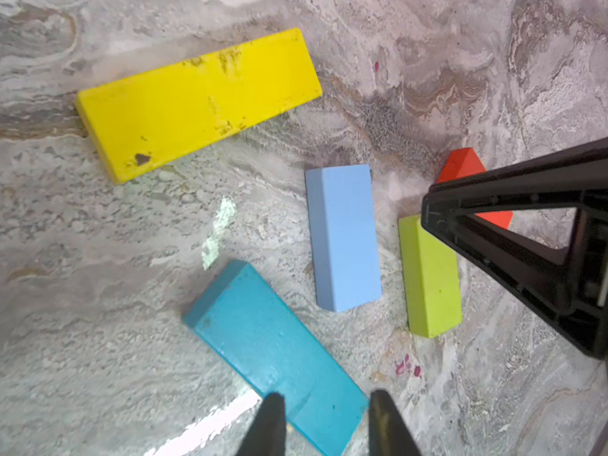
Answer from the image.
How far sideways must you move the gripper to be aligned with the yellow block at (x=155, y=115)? Left by 5.8 centimeters.
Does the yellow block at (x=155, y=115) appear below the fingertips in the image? No.
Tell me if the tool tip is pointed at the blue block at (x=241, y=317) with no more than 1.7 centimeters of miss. No.
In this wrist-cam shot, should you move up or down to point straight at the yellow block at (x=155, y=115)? Up.
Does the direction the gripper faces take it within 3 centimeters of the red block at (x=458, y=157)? No.
